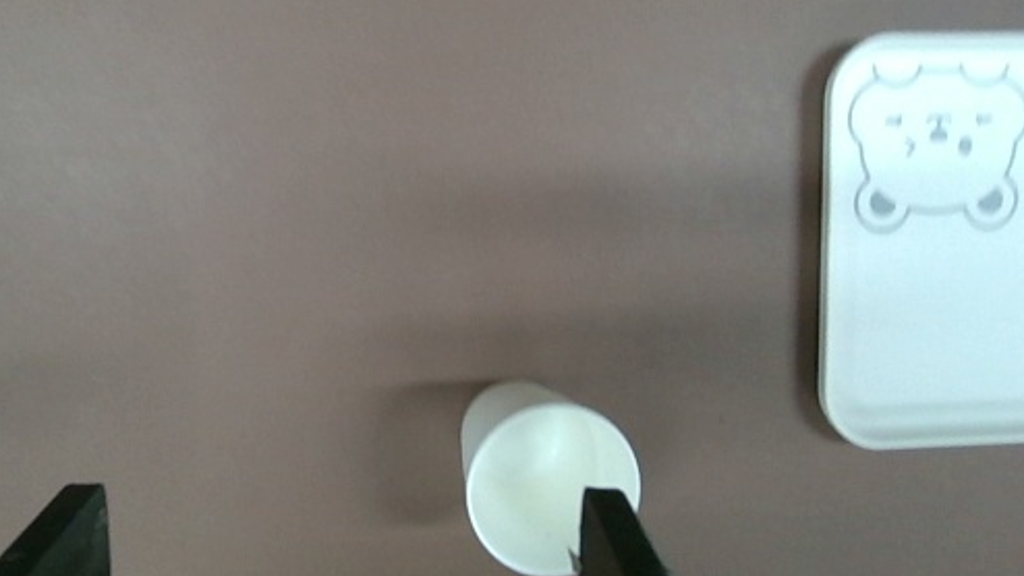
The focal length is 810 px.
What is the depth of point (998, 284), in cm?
44.1
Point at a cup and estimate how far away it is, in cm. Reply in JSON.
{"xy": [537, 446], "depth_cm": 35.4}
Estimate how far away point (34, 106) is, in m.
0.404
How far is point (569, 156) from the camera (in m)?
0.423
